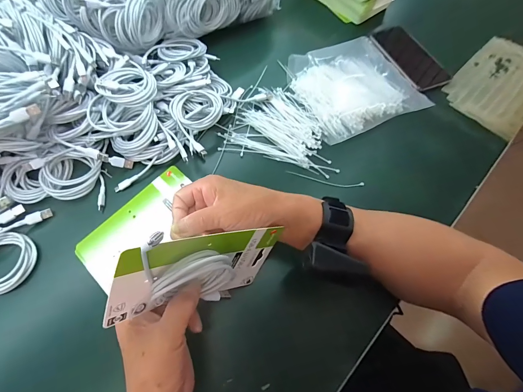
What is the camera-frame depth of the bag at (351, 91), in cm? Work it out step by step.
Edges: (288, 58), (433, 105)
True size parallel to the image plane ~ 27.0 cm
Size in the image = sqrt((433 - 288)**2 + (105 - 58)**2) = 152 px
Focal length ~ 280 px
Distance = focal length * true size / size in the image = 280 * 27.0 / 152 = 49.7 cm
